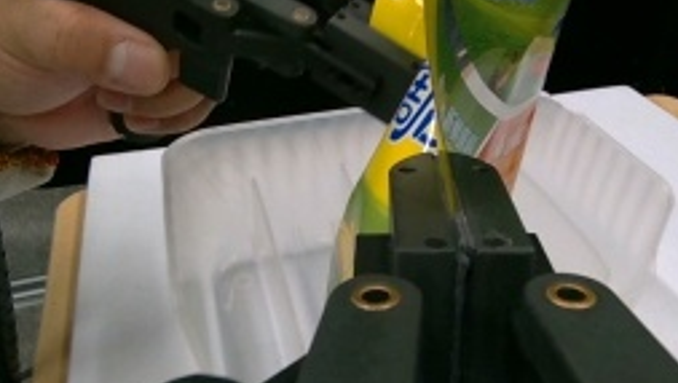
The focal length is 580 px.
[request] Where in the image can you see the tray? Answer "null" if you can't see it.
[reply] (x=263, y=202)
